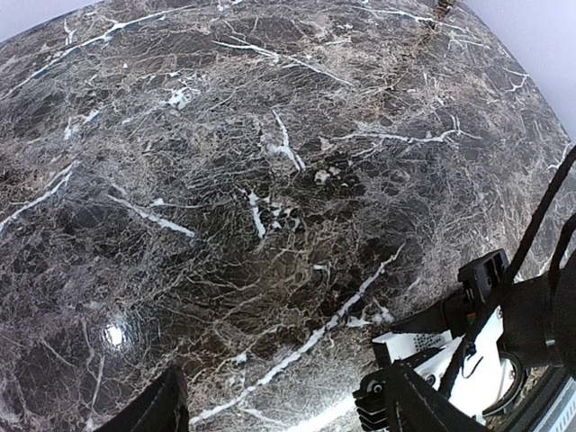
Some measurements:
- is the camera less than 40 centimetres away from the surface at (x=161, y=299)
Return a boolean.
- true
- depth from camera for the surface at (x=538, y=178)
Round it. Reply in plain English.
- Looking through the camera, the surface at (x=538, y=178) is about 35 centimetres away.
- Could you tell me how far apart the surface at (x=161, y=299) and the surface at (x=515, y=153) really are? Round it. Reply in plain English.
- From the surface at (x=161, y=299) to the surface at (x=515, y=153) it is 48 centimetres.
